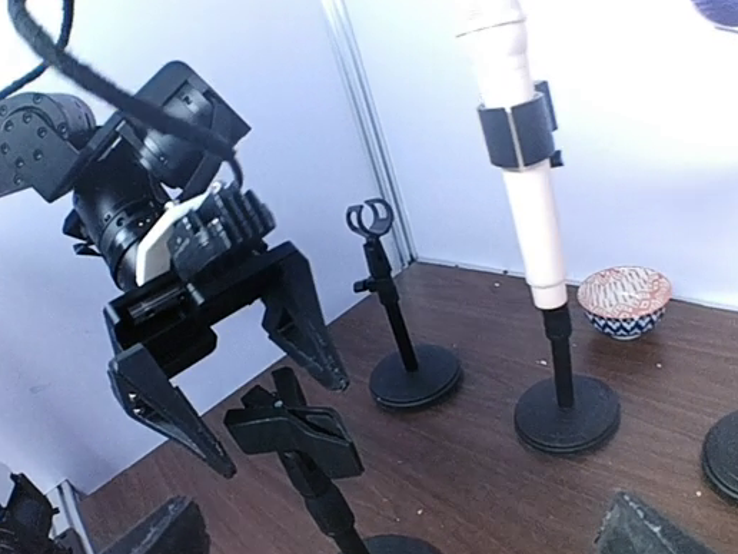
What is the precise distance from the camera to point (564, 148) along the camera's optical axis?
0.612 metres

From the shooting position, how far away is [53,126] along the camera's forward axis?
23.2 centimetres

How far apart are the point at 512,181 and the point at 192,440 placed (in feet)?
0.798

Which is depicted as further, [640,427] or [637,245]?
[637,245]

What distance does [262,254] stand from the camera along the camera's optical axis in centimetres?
26.5

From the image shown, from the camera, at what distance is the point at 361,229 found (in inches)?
18.44

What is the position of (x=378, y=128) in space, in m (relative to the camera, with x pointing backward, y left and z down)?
(-0.846, -0.015, -0.267)

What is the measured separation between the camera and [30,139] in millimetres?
228

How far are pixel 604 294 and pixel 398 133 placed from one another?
0.450 meters

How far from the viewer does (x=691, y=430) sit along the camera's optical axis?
376 millimetres

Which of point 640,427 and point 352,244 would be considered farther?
point 352,244

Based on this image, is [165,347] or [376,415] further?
[376,415]

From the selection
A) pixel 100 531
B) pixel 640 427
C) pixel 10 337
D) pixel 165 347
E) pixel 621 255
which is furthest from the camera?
pixel 621 255

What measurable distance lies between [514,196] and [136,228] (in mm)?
236

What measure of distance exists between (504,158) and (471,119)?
0.450 meters

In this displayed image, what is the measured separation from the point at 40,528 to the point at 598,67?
0.802 m

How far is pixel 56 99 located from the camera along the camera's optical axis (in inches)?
9.41

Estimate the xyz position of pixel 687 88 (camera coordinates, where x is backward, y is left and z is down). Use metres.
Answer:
(-0.448, -0.367, -0.219)

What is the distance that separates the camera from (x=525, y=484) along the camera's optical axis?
400mm

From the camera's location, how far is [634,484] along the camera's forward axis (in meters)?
0.353

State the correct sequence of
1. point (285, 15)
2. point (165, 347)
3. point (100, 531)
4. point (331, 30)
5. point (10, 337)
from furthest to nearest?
1. point (331, 30)
2. point (285, 15)
3. point (10, 337)
4. point (100, 531)
5. point (165, 347)

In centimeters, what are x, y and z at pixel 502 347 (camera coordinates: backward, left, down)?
(-59.6, -16.9, 8.9)

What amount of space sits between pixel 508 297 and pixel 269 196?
15.73 inches
